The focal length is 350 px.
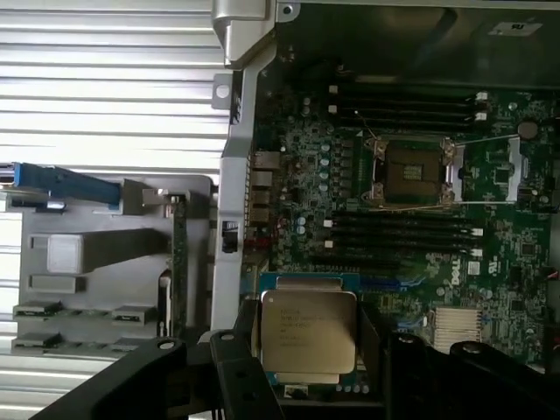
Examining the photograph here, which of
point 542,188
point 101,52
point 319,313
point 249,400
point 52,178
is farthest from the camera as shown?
point 101,52

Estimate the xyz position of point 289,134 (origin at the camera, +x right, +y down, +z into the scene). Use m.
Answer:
(0.011, -0.085, 0.366)

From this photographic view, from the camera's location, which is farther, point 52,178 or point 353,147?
point 353,147

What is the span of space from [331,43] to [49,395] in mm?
481

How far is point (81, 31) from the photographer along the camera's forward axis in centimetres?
40.1

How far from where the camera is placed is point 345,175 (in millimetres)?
355

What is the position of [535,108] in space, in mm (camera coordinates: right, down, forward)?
(267, -110, 354)

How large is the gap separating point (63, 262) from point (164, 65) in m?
0.255

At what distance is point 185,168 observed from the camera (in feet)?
1.284

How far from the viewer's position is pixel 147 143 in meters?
0.395

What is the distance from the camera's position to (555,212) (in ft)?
1.124

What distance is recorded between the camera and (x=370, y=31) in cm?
25.6

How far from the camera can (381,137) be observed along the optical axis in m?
0.358

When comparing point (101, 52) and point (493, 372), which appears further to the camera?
point (101, 52)

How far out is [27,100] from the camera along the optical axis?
40.4 cm

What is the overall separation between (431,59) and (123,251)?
33.0 cm

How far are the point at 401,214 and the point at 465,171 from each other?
0.080m

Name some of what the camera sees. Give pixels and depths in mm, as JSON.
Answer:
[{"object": "cpu", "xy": [308, 336], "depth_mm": 136}]
